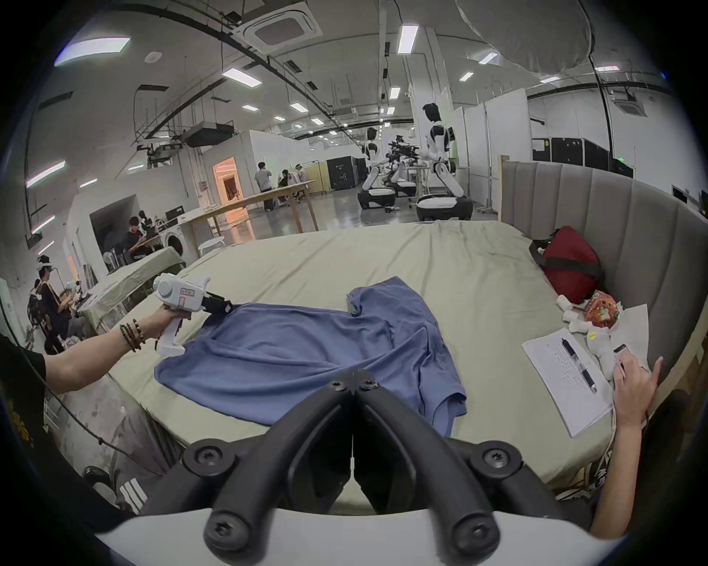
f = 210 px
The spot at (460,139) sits 3.19 metres from the camera.
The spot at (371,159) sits 3.31 metres from the camera.
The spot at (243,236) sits 4.21 metres from the camera.
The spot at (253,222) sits 5.42 metres from the camera.
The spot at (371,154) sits 3.26 metres from the camera.
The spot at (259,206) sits 6.64 metres from the camera.
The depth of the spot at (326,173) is 7.17 metres.
